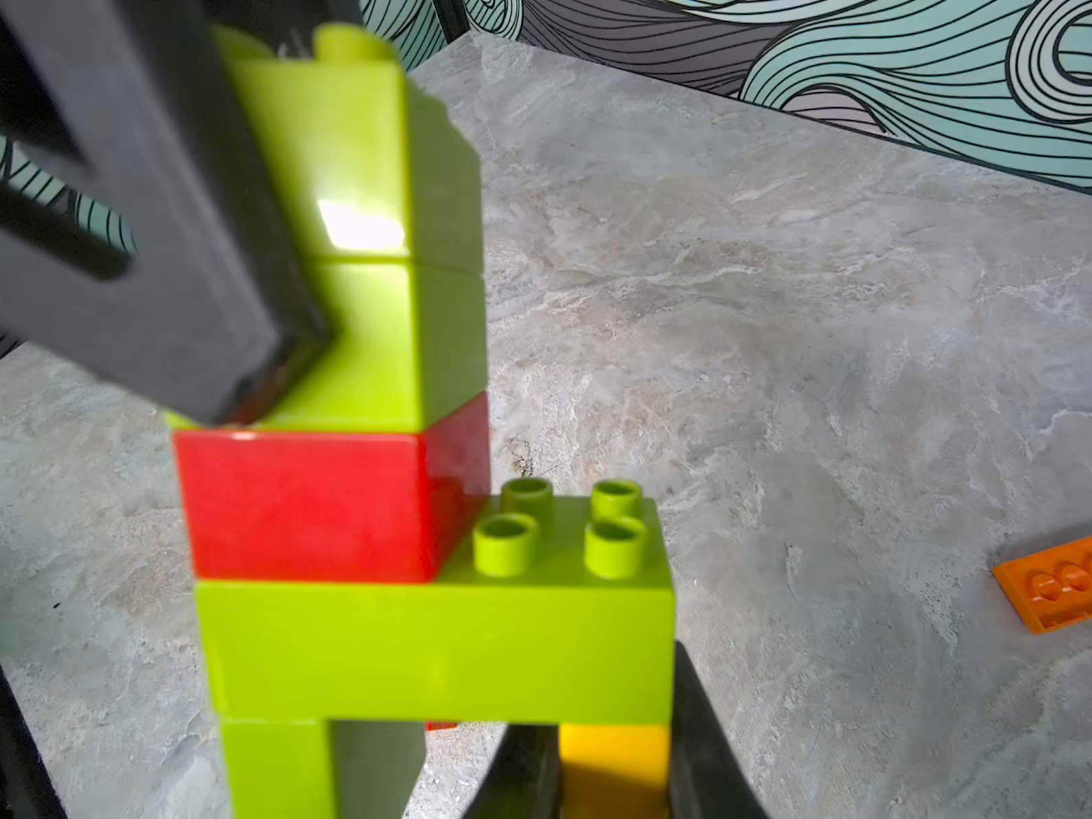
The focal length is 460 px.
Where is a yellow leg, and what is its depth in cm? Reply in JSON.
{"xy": [613, 752], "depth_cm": 6.8}
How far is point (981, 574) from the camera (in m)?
0.25
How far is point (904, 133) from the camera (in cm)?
45.2
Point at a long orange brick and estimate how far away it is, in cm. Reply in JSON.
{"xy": [1078, 581], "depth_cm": 23.8}
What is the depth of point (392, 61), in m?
0.06
